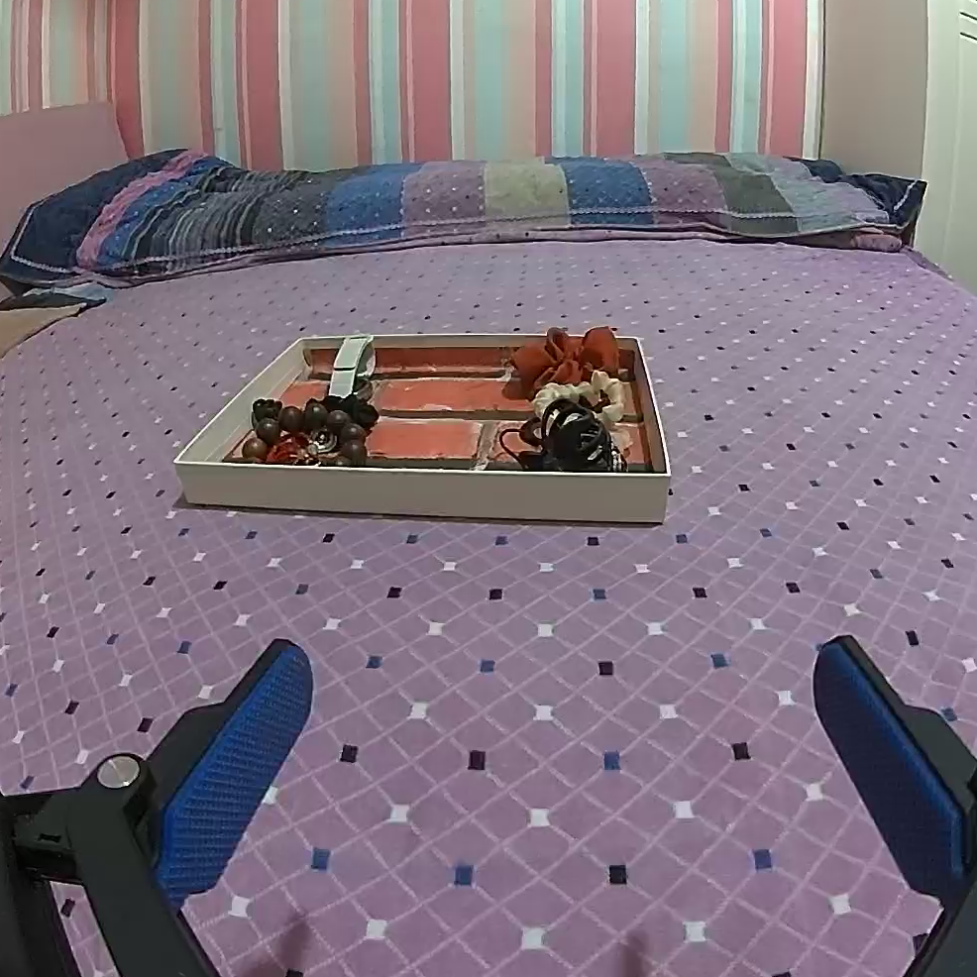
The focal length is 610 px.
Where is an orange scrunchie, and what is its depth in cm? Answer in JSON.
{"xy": [565, 359], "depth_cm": 52.7}
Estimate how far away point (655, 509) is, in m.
0.36
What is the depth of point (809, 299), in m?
0.81
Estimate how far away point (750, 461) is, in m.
0.43
